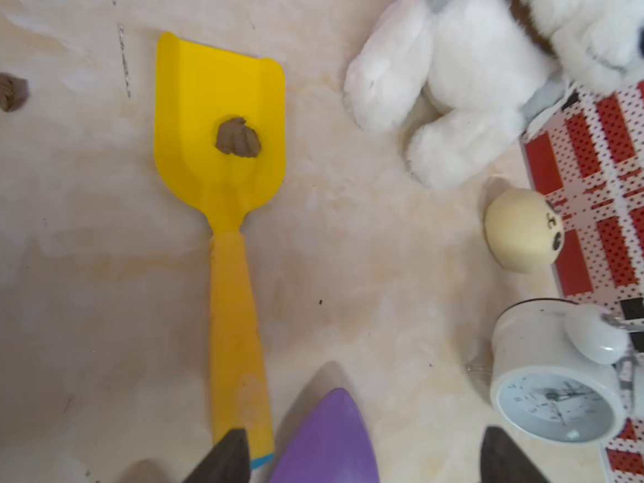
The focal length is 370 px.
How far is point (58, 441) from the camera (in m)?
0.150
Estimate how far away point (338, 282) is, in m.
0.235
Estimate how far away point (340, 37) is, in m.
0.294
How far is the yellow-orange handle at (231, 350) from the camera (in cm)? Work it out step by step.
Real size ≈ 2.3 cm
Endpoints: (210, 353), (261, 347)
Size in pixels = √((261 - 210)² + (353 - 347)²) = 51 px
Depth = focal length × real size / size in pixels = 370 × 2.3 / 51 = 16.7 cm
